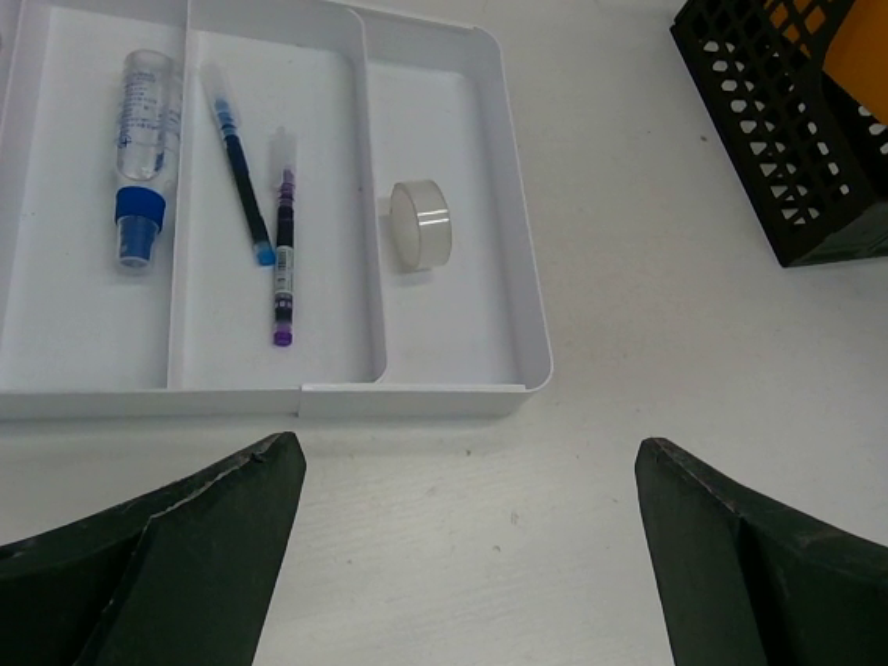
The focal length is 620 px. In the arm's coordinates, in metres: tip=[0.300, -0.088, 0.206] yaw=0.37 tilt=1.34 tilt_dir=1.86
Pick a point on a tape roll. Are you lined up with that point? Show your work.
Tape roll: pixel (421, 222)
Where the gripper would land, going straight down: (356, 564)
Error right in the picture ≈ 0.009 m
Error up in the picture ≈ 0.179 m
Picture right, in the arm's axes = (cos(yaw), sin(yaw)) = (cos(0.37), sin(0.37)) = (0.932, 0.362)
Picture up, in the arm's axes = (-sin(yaw), cos(yaw)) = (-0.362, 0.932)
Move = error right × picture right + error up × picture up = 0.009 × (0.932, 0.362) + 0.179 × (-0.362, 0.932) = (-0.056, 0.170) m
Target = tip + move = (0.300, -0.088) + (-0.056, 0.170) = (0.244, 0.082) m
Length of the move = √((-0.056)² + 0.170²) = 0.179 m
Lined up (within 0.02 m)? 0.179 ≥ 0.02, so no
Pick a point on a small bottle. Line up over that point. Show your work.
Small bottle: pixel (141, 141)
Where the gripper would land, going straight down: (356, 564)
Error right in the picture ≈ -0.140 m
Error up in the picture ≈ 0.202 m
Picture right, in the arm's axes = (cos(yaw), sin(yaw)) = (cos(0.37), sin(0.37)) = (0.932, 0.362)
Picture up, in the arm's axes = (-sin(yaw), cos(yaw)) = (-0.362, 0.932)
Move = error right × picture right + error up × picture up = -0.140 × (0.932, 0.362) + 0.202 × (-0.362, 0.932) = (-0.204, 0.138) m
Target = tip + move = (0.300, -0.088) + (-0.204, 0.138) = (0.096, 0.050) m
Length of the move = √((-0.204)² + 0.138²) = 0.246 m
Lined up to begin with (within 0.02 m)? 0.246 ≥ 0.02, so no
